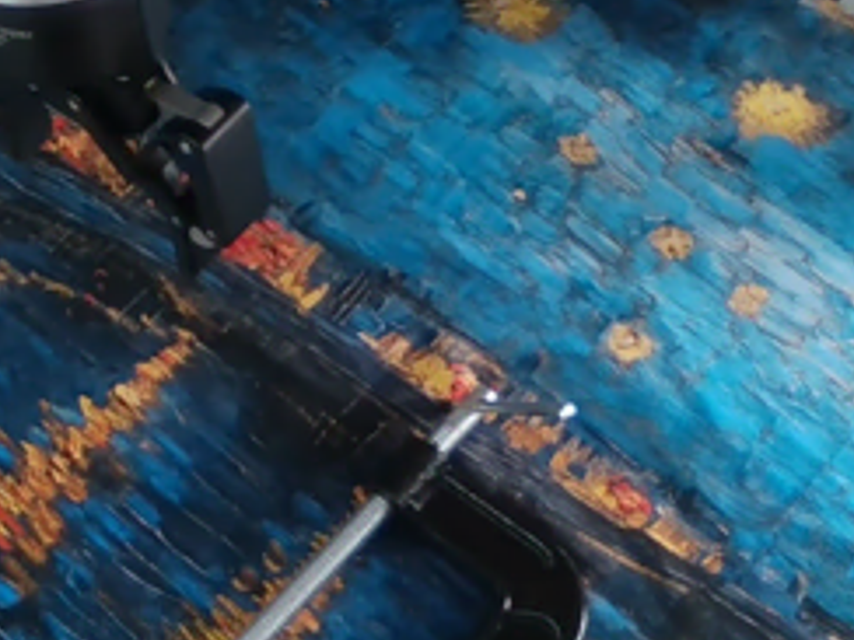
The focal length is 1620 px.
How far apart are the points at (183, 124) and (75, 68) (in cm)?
4.0
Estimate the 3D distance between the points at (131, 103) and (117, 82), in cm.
0.9
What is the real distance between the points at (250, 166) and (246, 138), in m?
0.013
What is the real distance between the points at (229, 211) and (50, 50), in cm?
9.3
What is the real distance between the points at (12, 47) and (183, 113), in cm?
6.0
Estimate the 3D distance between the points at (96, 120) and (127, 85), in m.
0.025
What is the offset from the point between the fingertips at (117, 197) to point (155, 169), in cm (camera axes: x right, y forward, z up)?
2.7, -7.1, 0.3
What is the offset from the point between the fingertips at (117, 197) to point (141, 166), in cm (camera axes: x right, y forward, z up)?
2.3, -7.4, 0.4
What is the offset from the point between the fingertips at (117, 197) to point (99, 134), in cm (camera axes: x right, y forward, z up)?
0.9, -8.1, 1.5
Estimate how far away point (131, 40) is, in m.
0.531
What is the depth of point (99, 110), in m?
0.566
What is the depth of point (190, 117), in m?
0.543
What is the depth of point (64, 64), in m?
0.525
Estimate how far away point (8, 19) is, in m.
0.508
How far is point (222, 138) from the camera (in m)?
0.551
